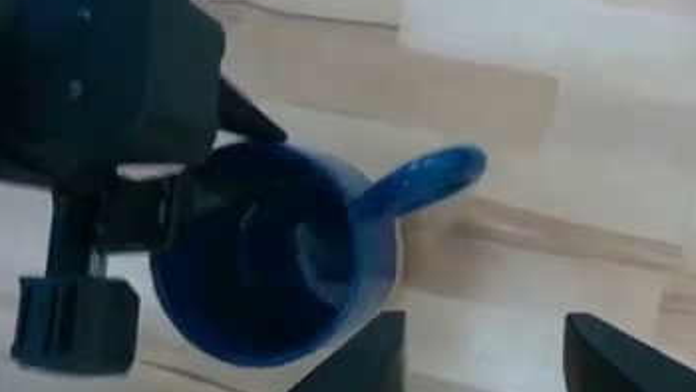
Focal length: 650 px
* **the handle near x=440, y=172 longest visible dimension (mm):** 62
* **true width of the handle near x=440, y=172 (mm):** 22
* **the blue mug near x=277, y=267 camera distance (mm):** 356
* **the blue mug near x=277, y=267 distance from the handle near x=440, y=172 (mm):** 121
